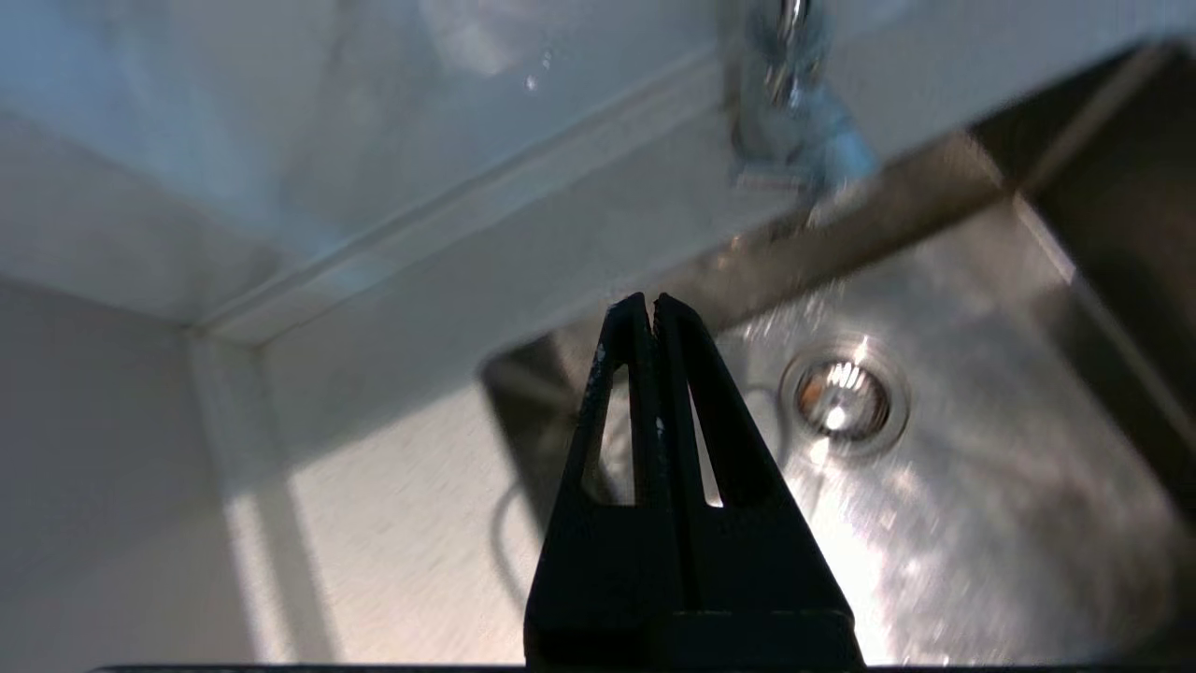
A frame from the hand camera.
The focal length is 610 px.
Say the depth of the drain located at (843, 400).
Looks like 23 inches.
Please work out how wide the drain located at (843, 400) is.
Probably around 4 inches.
